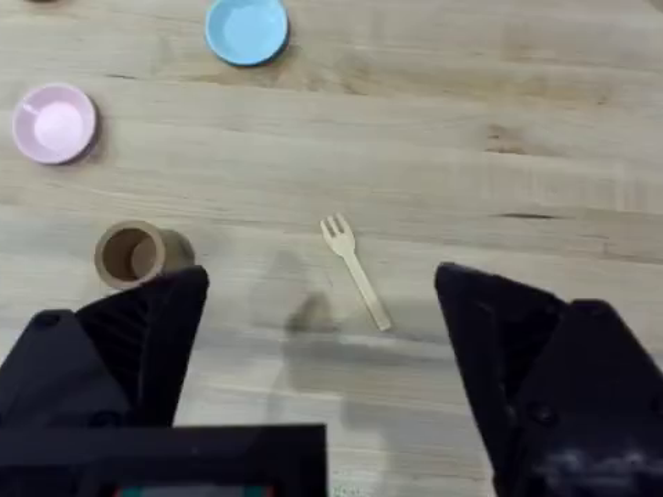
Seen from the camera, the surface at <372, 120> lies at a depth of 0.473 m.
The distance from the camera to the surface at <311, 61> is 0.481 m.
The segment joining the surface at <655, 232> and the surface at <578, 279> has a length of 0.083 m.
The depth at the surface at <118, 152> is 0.470 m.
From the viewpoint of this photo, the surface at <578, 279> is 0.453 m away.
The surface at <368, 459> is at a depth of 0.434 m.
The surface at <655, 232> appears at a camera distance of 0.459 m.
